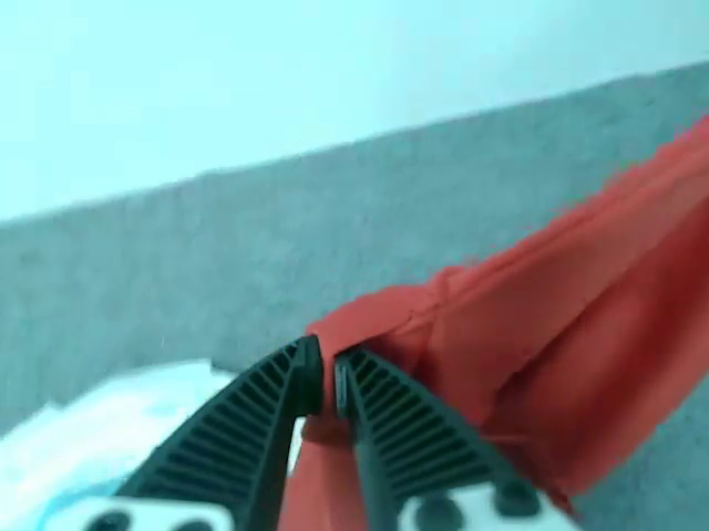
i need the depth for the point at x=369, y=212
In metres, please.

0.460m.

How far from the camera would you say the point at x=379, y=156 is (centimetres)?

49.8cm.

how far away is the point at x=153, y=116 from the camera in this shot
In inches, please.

18.2in.

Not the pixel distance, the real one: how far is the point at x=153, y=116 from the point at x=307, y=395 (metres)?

0.418m.

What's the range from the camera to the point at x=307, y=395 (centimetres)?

12.2cm.

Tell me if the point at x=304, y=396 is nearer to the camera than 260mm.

Yep.

